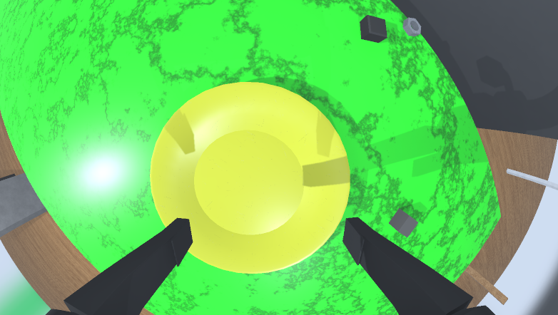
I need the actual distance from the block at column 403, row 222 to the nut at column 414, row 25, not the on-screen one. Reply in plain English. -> ~8.7 in
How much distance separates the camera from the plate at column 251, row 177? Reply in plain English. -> 7.1 in from the camera.
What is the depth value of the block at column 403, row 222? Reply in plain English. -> Its depth is about 7.4 in.
